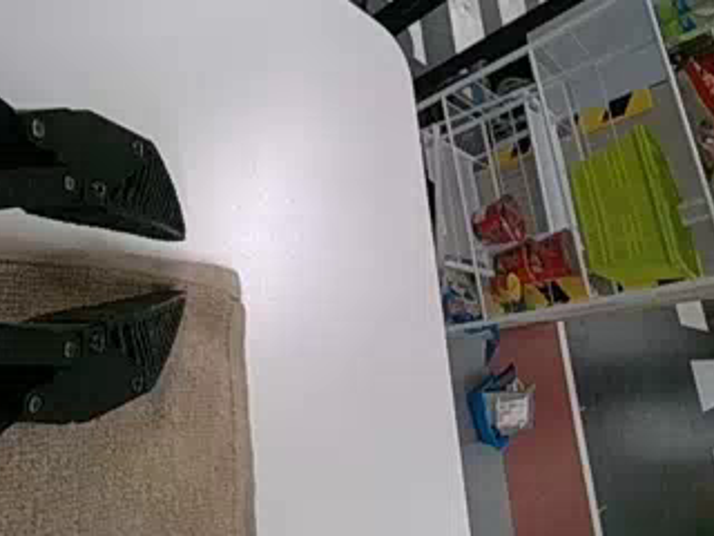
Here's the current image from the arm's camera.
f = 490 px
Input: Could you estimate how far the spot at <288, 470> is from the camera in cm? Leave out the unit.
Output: 23.4
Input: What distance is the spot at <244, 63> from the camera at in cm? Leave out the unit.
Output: 27.4
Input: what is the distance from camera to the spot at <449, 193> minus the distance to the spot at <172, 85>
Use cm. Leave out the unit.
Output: 162.2
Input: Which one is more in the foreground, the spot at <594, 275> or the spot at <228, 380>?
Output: spot at <228, 380>
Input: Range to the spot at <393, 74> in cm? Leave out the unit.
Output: 39.4
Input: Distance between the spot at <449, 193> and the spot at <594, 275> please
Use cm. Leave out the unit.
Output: 76.4
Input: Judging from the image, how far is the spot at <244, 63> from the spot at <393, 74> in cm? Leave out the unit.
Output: 15.8
